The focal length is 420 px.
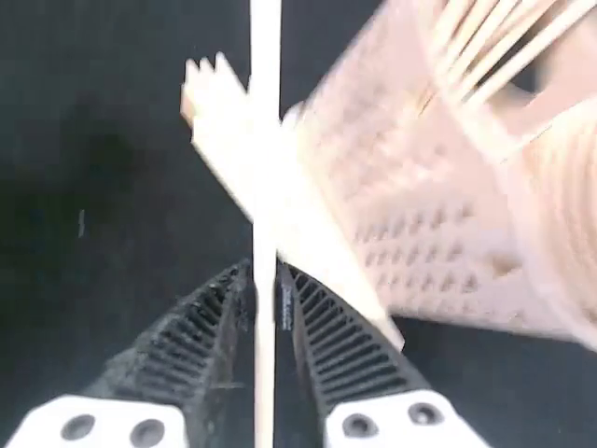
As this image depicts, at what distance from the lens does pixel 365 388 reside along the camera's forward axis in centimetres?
8.5

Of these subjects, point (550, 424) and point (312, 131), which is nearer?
point (312, 131)

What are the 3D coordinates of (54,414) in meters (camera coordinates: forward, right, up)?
(0.073, -0.041, -0.034)

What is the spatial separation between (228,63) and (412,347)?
22.8 centimetres

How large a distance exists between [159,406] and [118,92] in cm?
22.5

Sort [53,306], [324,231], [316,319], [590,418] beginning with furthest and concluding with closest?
[590,418] > [324,231] > [53,306] > [316,319]

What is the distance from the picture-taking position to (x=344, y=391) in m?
0.09

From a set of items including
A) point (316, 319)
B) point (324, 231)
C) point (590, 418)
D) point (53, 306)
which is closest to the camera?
point (316, 319)

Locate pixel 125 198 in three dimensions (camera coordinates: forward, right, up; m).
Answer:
(0.250, -0.099, 0.011)

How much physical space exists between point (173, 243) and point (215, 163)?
55 mm

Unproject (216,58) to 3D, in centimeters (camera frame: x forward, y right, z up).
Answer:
(27.6, -5.0, 10.4)

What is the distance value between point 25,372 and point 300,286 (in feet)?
0.60

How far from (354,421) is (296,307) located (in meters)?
0.04

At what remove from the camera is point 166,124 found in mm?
262

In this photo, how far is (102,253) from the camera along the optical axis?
0.24 metres

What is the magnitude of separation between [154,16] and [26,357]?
213mm

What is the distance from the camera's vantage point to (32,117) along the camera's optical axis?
0.784ft

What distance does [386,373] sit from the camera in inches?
3.52

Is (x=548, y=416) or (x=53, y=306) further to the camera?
(x=548, y=416)

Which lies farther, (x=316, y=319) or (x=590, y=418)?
(x=590, y=418)

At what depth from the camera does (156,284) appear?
0.25 meters

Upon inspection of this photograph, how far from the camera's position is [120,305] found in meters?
0.24

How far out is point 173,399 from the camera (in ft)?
0.27
